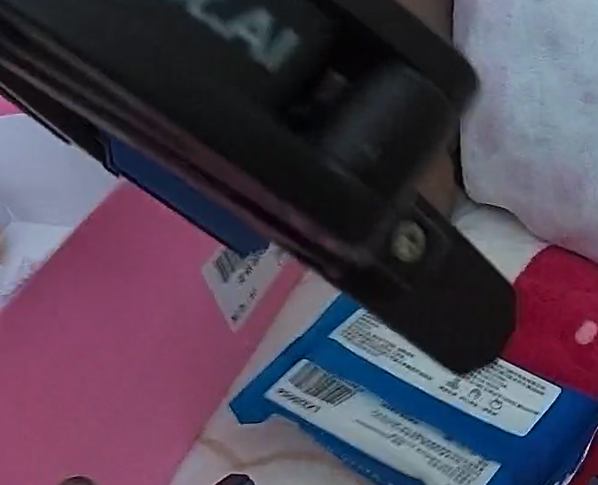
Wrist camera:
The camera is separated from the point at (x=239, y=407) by 24.9 centimetres.
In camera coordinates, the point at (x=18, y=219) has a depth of 47.4 centimetres.
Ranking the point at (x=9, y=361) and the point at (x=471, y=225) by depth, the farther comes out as the point at (x=471, y=225).
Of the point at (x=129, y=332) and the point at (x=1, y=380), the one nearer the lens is the point at (x=1, y=380).
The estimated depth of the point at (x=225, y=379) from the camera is 28.2 centimetres.
